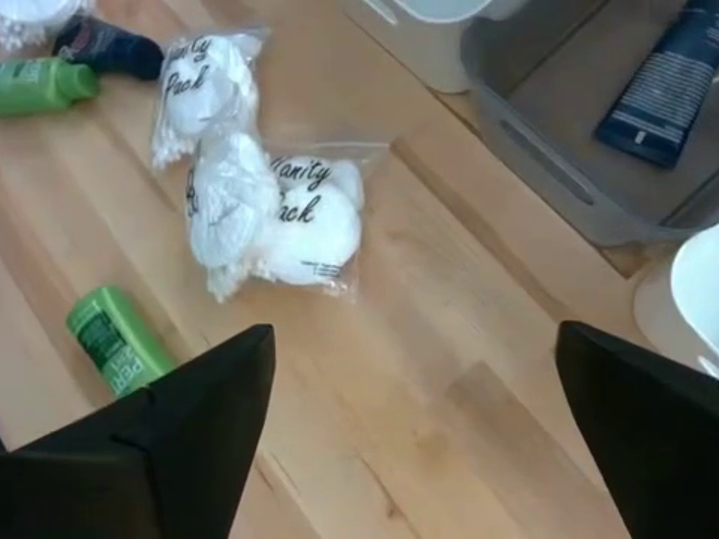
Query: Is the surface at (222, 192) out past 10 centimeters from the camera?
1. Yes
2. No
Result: 1
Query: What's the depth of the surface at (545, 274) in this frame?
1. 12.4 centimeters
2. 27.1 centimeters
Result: 2
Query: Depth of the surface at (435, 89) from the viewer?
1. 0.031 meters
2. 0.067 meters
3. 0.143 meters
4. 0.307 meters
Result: 4
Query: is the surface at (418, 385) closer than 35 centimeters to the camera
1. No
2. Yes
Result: 2
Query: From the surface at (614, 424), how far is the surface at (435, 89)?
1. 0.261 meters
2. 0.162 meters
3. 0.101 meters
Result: 1
